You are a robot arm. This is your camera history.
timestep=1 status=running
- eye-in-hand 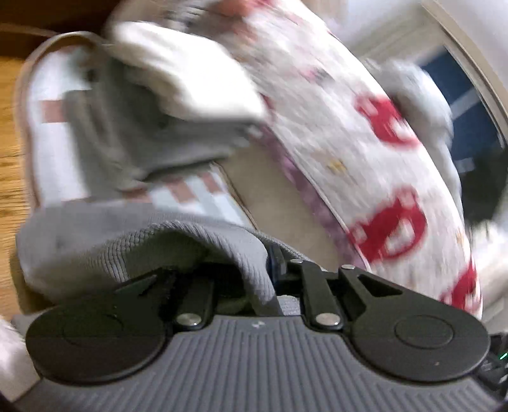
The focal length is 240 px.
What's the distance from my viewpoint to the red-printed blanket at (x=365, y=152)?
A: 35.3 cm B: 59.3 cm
B: 59.3 cm

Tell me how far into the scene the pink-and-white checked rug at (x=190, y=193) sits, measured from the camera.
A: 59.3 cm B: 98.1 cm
A: 59.3 cm

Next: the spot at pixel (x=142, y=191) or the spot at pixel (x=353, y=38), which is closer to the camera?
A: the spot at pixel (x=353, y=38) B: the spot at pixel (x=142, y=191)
B: the spot at pixel (x=142, y=191)

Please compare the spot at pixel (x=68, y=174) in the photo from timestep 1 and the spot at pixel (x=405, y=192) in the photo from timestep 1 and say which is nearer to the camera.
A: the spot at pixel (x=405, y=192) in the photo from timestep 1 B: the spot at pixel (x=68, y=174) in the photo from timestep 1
B: the spot at pixel (x=68, y=174) in the photo from timestep 1

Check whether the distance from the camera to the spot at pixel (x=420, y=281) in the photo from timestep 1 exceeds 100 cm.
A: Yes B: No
B: No

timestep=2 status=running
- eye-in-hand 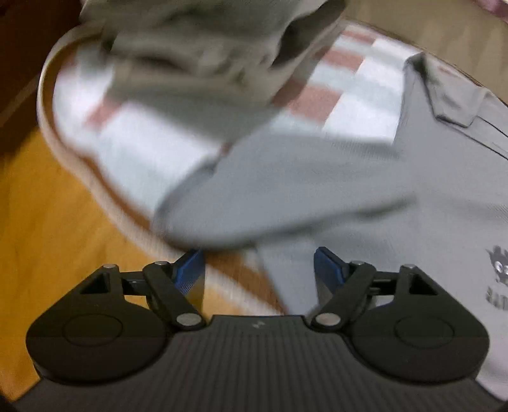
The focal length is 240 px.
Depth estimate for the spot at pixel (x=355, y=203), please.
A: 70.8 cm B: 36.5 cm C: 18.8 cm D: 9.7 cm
C: 18.8 cm

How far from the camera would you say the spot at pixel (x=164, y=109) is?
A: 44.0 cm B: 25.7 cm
B: 25.7 cm

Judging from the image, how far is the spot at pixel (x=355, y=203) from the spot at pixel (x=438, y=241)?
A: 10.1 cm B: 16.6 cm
A: 10.1 cm

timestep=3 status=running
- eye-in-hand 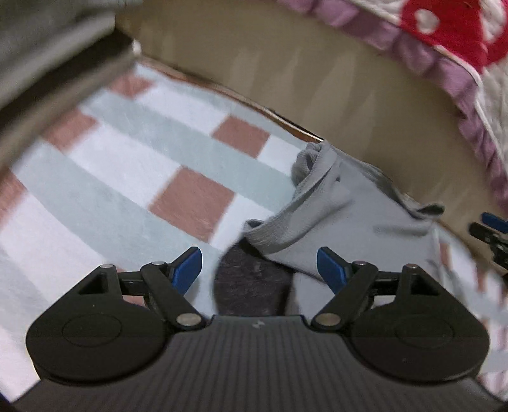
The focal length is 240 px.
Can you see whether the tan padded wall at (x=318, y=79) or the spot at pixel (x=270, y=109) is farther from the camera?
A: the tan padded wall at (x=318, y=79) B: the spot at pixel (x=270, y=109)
B: the spot at pixel (x=270, y=109)

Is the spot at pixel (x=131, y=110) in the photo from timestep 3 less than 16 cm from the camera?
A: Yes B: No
B: No

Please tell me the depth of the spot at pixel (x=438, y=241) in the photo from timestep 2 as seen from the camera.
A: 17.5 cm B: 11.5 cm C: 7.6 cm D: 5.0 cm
A: 17.5 cm

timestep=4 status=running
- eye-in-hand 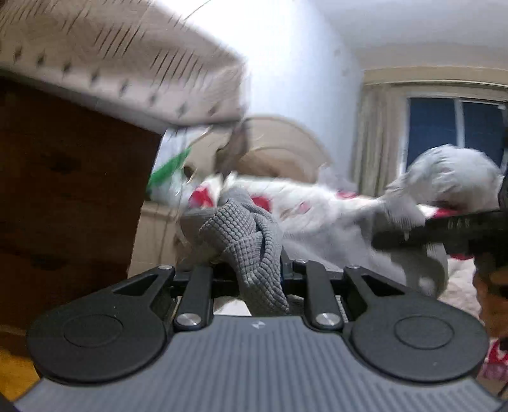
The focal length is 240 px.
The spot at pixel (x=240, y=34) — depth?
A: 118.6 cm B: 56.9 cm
A: 118.6 cm

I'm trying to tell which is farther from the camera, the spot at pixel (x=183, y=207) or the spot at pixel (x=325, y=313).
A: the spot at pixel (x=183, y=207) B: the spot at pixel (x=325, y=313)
A: the spot at pixel (x=183, y=207)

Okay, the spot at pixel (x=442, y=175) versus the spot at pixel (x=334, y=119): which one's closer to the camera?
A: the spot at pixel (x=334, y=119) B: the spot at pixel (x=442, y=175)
B: the spot at pixel (x=442, y=175)

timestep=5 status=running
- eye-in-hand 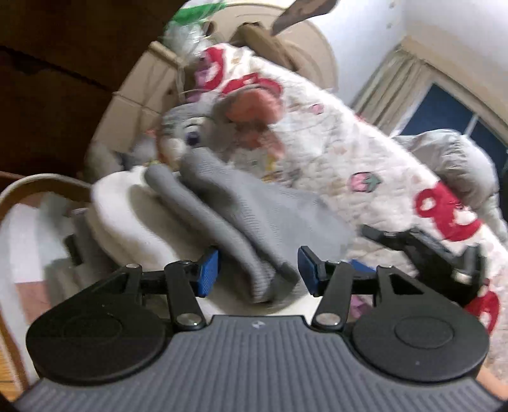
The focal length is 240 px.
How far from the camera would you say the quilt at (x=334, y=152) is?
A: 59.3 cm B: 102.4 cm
A: 59.3 cm

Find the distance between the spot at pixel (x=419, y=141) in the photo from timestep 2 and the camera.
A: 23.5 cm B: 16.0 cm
A: 23.5 cm

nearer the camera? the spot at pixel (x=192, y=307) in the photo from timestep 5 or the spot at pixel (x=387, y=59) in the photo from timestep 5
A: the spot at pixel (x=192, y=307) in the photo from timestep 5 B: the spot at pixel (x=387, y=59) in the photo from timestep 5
A: the spot at pixel (x=192, y=307) in the photo from timestep 5

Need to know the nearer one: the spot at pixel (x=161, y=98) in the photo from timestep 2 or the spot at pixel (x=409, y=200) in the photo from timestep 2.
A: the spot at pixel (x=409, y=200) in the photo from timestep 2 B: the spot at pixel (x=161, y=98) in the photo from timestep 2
A: the spot at pixel (x=409, y=200) in the photo from timestep 2

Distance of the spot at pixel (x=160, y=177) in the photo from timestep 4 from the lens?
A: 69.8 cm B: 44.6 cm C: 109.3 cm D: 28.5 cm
A: 69.8 cm

